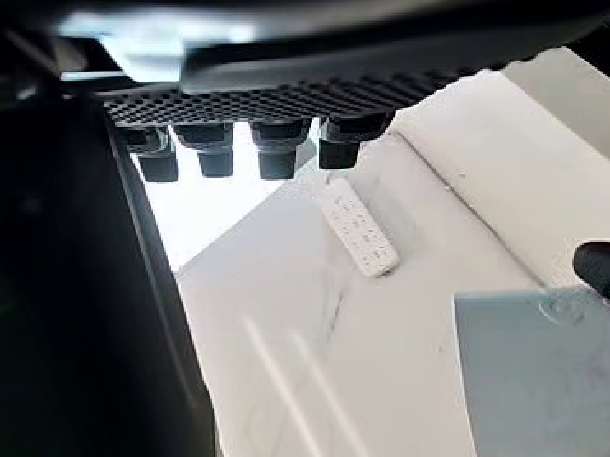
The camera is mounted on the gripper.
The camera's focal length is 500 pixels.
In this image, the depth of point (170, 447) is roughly 6.7 centimeters.
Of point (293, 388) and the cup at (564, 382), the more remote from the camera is point (293, 388).
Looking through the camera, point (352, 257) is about 95.0 centimeters away.
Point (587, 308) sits 18.6 centimeters from the camera.
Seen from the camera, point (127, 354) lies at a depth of 6.1 centimeters.
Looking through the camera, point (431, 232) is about 90.0 centimeters away.
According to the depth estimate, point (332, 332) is 91.6 centimeters from the camera.
